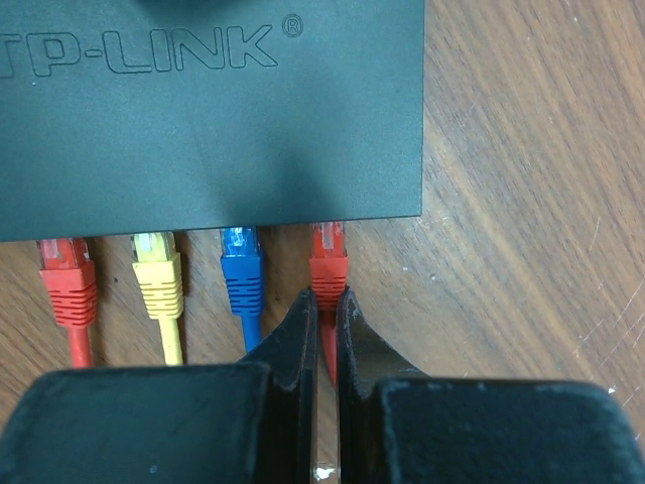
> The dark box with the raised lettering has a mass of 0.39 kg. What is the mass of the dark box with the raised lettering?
The dark box has a mass of 0.39 kg.
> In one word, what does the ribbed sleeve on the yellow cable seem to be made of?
Plastic
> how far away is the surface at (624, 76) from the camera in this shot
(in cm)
13.8 cm
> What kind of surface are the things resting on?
They are on a brown surface with a wood grain pattern.
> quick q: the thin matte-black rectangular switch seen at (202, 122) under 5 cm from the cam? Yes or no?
No
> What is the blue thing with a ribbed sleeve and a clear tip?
A network cable plug
